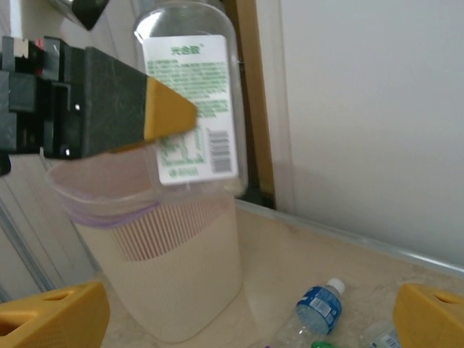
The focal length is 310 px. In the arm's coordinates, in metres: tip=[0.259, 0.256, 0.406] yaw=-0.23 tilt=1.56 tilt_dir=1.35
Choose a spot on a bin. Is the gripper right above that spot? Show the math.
Bin: at (156, 267)
Where the gripper would land: below the picture
Offset right in the picture ≈ -0.164 m
Offset up in the picture ≈ 0.262 m
Picture right, in the arm's axes = (cos(yaw), sin(yaw)) = (cos(-0.23), sin(-0.23)) = (0.974, -0.228)
Picture up, in the arm's axes = (-sin(yaw), cos(yaw)) = (0.228, 0.974)
Move = offset right × picture right + offset up × picture up = -0.164 × (0.974, -0.228) + 0.262 × (0.228, 0.974) = (-0.100, 0.293) m
New position = tip + move = (0.259, 0.256) + (-0.100, 0.293) = (0.159, 0.549) m
Distance to move = √((-0.100)² + 0.293²) = 0.310 m
Lined up (within 0.02 m)? 0.310 ≥ 0.02, so no
